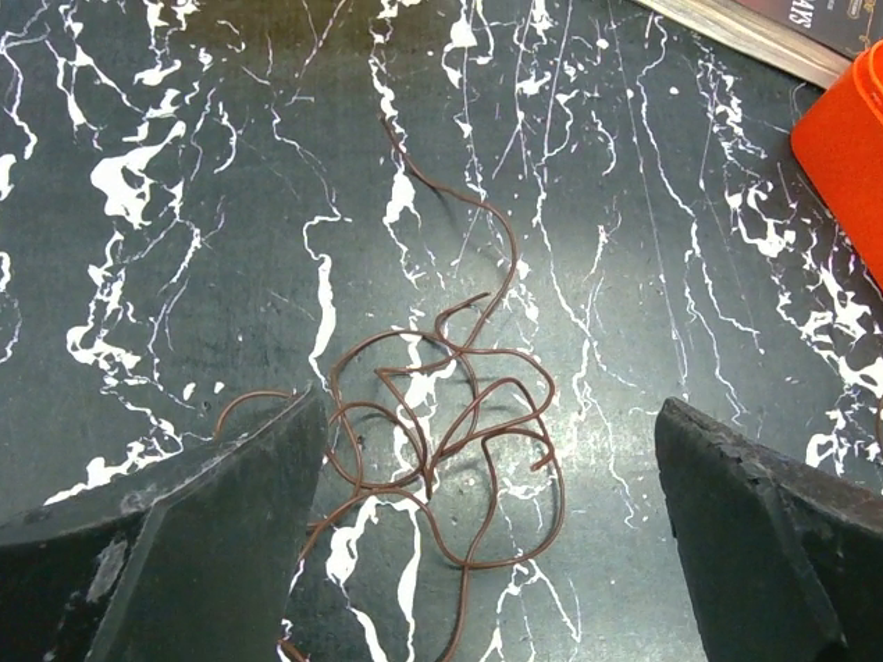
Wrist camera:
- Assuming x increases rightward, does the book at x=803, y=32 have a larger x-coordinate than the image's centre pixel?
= yes
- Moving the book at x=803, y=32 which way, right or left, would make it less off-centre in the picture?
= left
